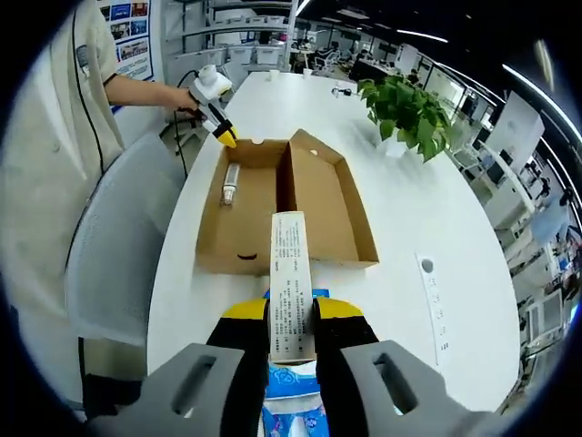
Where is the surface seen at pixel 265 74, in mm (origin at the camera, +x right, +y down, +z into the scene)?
(-216, -1130, 1230)

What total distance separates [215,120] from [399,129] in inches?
20.11

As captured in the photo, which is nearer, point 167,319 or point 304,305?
point 304,305

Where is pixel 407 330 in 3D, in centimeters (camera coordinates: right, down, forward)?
(22.8, 22.7, 27.6)

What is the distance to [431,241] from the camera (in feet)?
1.352

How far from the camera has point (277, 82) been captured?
1.074 meters

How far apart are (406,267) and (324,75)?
5.647m

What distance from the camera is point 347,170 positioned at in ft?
1.504

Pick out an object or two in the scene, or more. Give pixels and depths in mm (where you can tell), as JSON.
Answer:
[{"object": "shoe box", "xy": [273, 215]}, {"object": "desk", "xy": [426, 218], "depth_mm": 460}, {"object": "white printed pack", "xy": [290, 281], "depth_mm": 121}, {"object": "blue-and-white packet", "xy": [290, 418]}]

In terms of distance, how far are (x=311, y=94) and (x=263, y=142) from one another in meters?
0.768

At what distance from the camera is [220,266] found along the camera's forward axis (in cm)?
28.3

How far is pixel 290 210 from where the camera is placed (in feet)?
1.134

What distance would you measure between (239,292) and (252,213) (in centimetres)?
16.8

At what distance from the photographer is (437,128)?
43.5 centimetres

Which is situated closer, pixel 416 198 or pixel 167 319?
pixel 167 319

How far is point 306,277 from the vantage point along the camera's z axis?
123 millimetres

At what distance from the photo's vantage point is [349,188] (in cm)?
43.5
